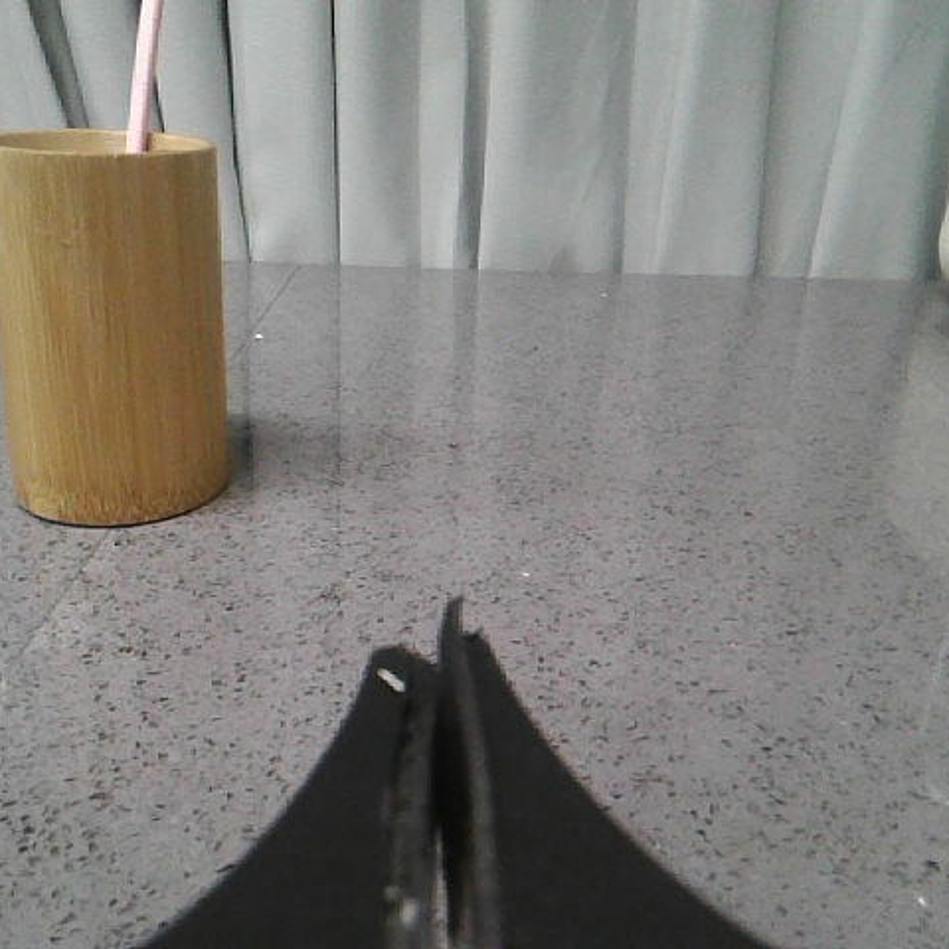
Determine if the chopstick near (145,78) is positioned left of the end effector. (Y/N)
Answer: Y
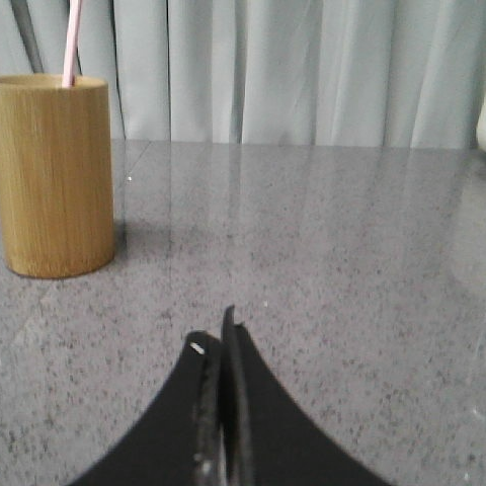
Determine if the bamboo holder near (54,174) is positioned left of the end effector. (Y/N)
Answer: Y
